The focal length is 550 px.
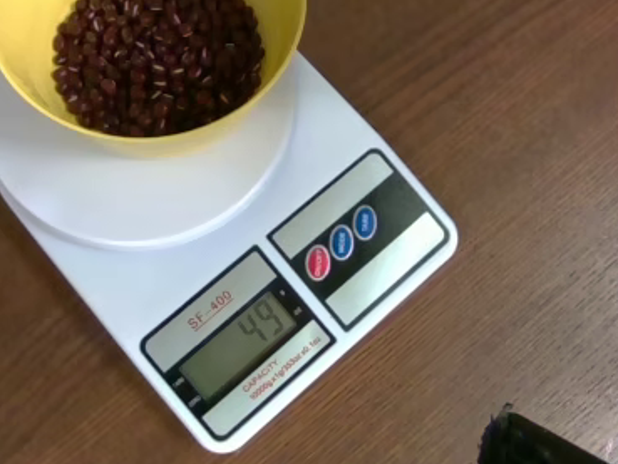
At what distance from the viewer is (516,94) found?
30.4cm

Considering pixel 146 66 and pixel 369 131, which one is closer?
pixel 146 66

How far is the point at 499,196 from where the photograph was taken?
28.8 centimetres

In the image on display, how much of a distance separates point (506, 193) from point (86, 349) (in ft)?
0.723

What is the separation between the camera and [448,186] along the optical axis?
286mm

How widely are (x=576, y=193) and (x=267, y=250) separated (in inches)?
6.47

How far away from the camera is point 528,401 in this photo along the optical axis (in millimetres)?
265

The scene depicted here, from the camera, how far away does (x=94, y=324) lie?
244 mm

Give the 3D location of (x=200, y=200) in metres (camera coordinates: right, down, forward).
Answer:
(-0.047, -0.014, 0.231)

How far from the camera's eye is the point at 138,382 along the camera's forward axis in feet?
0.791

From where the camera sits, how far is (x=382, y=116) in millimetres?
290

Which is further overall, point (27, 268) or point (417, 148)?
point (417, 148)

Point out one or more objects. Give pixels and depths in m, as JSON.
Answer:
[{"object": "white scale", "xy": [129, 203], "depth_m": 0.225}, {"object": "pale-yellow bowl", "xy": [20, 10], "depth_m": 0.204}]

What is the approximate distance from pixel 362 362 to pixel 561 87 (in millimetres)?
182

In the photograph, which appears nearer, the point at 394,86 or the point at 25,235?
the point at 25,235

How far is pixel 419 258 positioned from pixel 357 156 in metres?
0.055

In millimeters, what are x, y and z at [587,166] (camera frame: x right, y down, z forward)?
(141, -33, 299)

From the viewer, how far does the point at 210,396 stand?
0.748 feet
